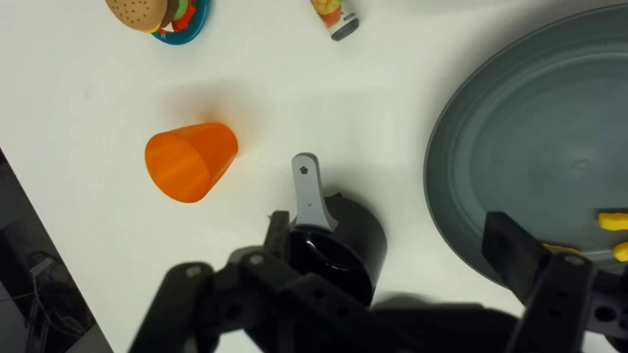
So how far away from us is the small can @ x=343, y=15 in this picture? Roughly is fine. around 12 in
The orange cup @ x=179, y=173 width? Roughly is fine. around 4 in
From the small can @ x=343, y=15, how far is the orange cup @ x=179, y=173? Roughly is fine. around 10 in
